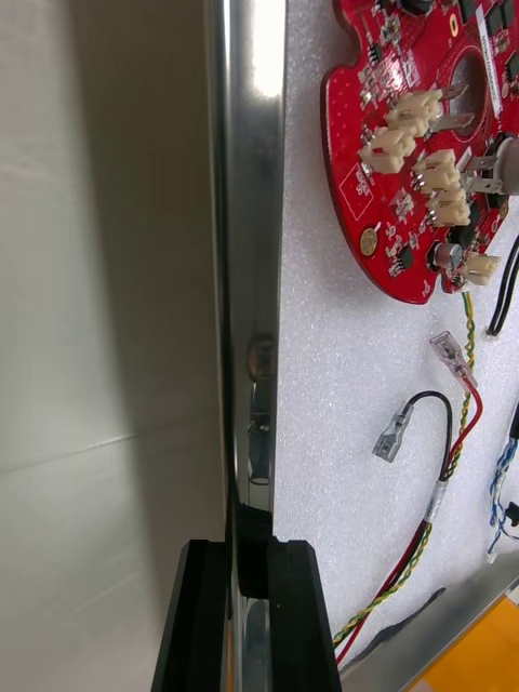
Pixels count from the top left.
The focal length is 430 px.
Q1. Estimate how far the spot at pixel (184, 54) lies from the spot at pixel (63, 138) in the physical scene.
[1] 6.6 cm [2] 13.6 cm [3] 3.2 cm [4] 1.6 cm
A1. [3] 3.2 cm

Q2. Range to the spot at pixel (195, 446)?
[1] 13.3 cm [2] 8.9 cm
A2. [1] 13.3 cm

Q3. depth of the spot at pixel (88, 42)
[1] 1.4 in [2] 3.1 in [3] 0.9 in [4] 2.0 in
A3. [2] 3.1 in

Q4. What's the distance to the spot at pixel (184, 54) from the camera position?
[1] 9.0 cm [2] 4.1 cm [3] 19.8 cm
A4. [1] 9.0 cm

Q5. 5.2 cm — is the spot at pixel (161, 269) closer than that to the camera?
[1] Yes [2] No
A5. [2] No

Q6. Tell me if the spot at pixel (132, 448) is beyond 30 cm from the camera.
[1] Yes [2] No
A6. [2] No

